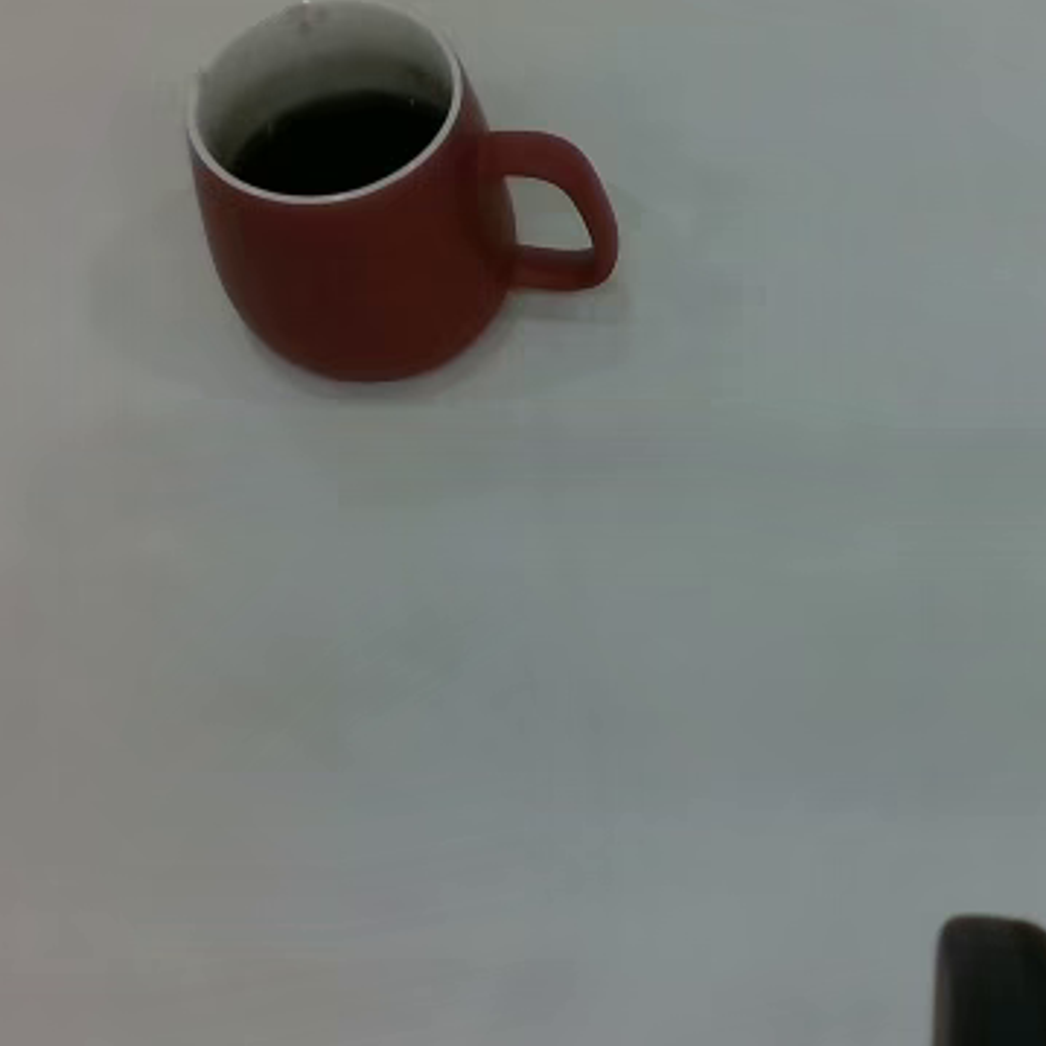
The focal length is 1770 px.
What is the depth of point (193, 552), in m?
0.542
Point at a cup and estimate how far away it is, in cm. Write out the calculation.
Pixel: (371, 278)
Edges: (296, 7), (468, 344)
Size in the image = √((468 - 296)² + (344 - 7)²) = 378 px
True size ≈ 11.4 cm
Distance from the camera = focal length × true size / size in the image = 1770 × 11.4 / 378 = 53.4 cm
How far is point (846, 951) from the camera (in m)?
0.484
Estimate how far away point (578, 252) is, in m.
0.584
